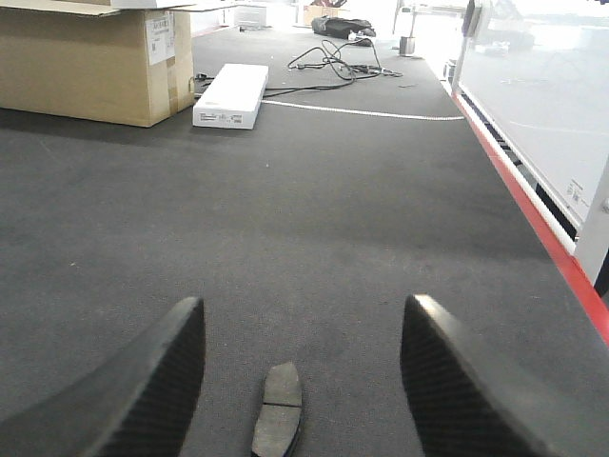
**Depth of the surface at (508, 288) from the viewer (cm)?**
~57 cm

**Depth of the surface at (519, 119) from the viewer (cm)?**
~102 cm

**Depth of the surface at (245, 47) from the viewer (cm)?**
~232 cm

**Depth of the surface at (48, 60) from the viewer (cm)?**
~100 cm

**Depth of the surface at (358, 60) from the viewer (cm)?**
~205 cm

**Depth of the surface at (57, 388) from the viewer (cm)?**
~40 cm

